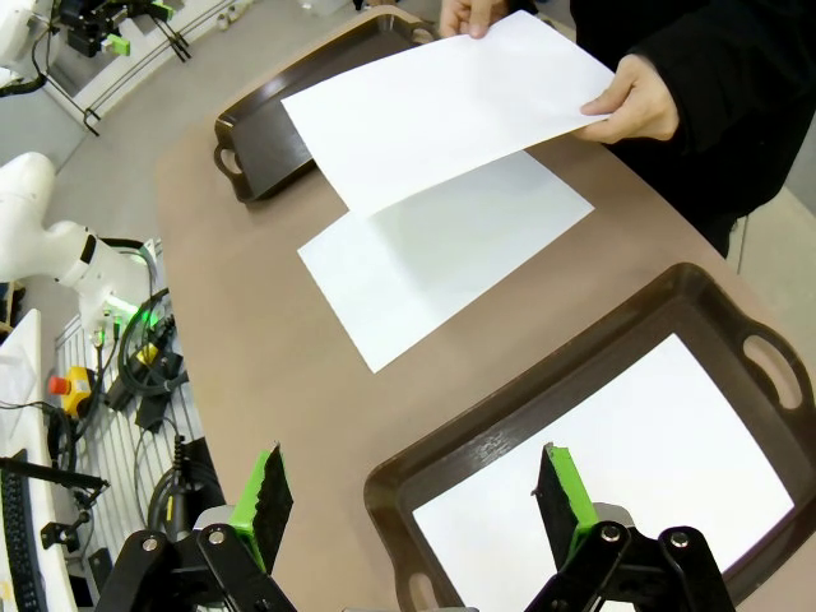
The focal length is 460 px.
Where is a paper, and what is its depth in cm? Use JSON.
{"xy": [429, 114], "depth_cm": 37.9}
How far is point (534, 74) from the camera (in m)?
0.383
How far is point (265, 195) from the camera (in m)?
0.621
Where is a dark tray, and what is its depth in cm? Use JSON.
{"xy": [684, 305], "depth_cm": 39.5}
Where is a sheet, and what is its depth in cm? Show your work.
Position in the image: (398, 270)
Edge pixels: (335, 312), (537, 163)
Span in pixels = sqrt((537 - 335)^2 + (312 - 163)^2) = 251 px
Real span: about 29.9 cm
Distance from the camera = focal length * real span / span in pixels = 460 * 29.9 / 251 = 54.8 cm
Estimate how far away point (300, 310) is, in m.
0.541
